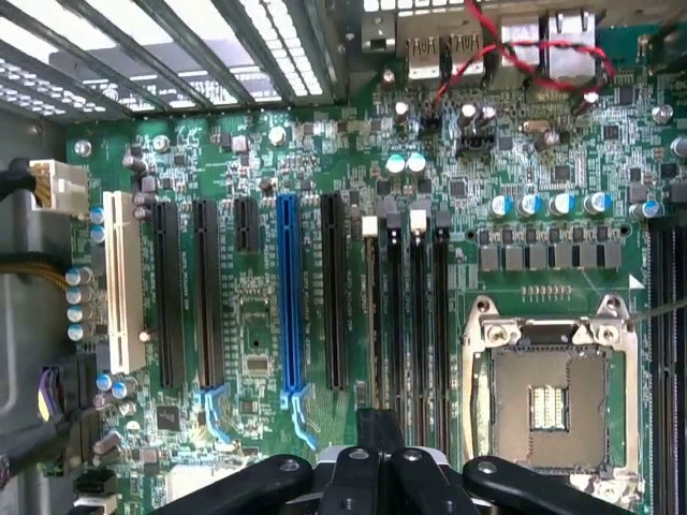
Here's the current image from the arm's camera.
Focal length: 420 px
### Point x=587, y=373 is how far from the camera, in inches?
The depth is 7.4 inches.

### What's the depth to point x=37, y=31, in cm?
12.9 centimetres, roughly.

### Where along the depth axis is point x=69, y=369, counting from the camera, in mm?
197 millimetres.

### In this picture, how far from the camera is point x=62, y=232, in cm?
Around 21.3 centimetres.

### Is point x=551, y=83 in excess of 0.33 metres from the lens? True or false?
False

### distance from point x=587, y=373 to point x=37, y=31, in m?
About 0.244 metres, straight-line.

